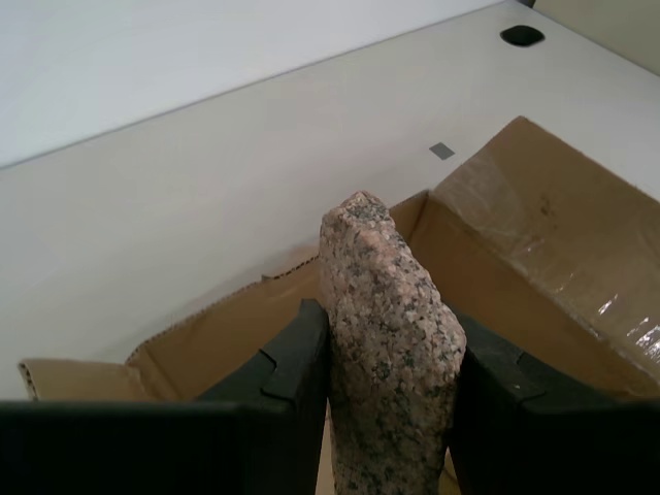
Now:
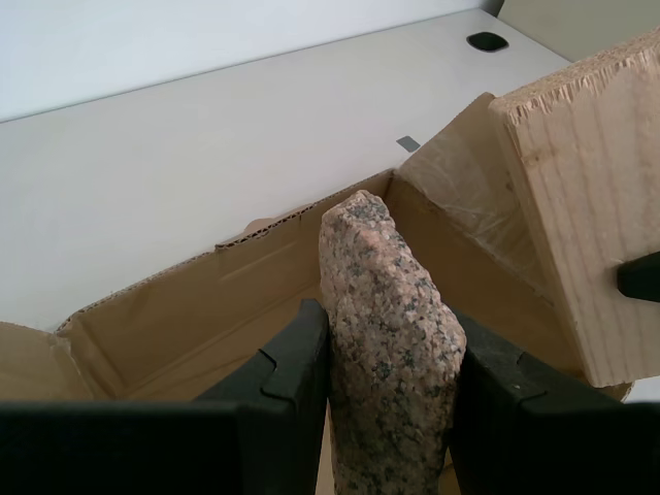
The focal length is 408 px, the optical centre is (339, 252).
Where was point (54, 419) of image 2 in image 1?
on the gripper
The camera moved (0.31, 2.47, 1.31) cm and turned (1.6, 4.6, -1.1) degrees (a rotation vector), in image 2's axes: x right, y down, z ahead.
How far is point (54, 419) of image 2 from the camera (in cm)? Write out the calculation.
Same point in image 1: it moves with the camera, so can't triangulate
Estimated depth ≈ 3.5 cm
